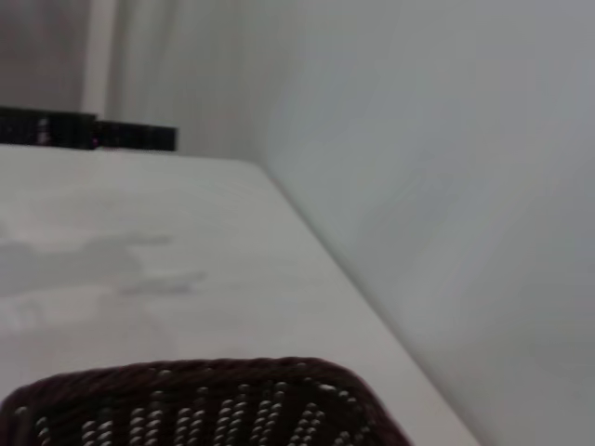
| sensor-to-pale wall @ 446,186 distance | 49.3 centimeters |
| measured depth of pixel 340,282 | 58.0 centimeters |
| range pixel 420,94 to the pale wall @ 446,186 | 9.1 centimeters |
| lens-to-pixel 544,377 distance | 41.8 centimeters |
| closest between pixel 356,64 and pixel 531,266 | pixel 531,266 |
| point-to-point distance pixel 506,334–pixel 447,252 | 8.6 centimeters |
